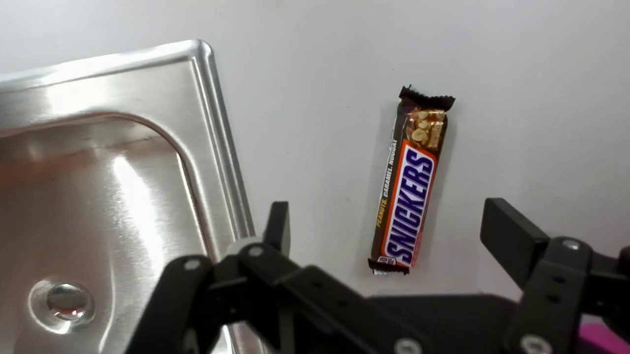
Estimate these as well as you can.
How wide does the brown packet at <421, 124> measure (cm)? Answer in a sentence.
The real width of the brown packet at <421, 124> is roughly 3.0 cm.

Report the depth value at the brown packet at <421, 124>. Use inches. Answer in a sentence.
The camera sees the brown packet at <421, 124> at a depth of 8.6 in.

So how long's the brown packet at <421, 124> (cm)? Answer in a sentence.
The longest measurement of the brown packet at <421, 124> is around 11.9 cm.

